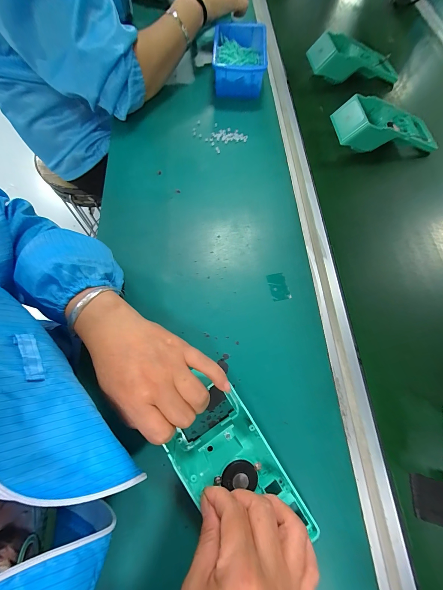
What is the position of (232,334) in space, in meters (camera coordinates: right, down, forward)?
(0.014, 0.049, 0.314)

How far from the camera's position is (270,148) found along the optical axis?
0.43 m

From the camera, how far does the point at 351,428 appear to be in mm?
279

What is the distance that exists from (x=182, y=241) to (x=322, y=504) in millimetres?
356

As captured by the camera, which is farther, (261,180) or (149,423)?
(261,180)

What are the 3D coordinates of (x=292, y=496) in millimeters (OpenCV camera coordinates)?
(66, 189, 234)

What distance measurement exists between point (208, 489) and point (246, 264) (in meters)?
0.26

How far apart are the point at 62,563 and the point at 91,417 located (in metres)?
0.08

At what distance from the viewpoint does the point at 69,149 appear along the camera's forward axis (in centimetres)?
59.0

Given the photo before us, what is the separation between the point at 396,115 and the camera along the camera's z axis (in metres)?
0.46

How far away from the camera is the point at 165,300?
328 mm

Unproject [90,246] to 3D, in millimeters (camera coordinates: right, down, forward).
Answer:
(-153, -56, 290)

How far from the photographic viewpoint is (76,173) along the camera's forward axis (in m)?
0.64

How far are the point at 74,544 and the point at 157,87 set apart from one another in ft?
2.12

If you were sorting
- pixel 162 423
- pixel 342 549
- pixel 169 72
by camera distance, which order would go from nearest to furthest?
pixel 162 423, pixel 342 549, pixel 169 72

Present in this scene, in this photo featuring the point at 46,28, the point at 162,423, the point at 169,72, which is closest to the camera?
the point at 162,423

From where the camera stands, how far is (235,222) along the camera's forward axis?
0.37 meters

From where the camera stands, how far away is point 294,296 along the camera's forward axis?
1.098 feet

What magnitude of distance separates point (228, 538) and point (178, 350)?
0.14m

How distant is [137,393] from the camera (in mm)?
206

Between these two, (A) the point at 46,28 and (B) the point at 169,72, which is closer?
(A) the point at 46,28

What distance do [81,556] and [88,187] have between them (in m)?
0.78

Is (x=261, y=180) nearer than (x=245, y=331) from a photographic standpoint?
No
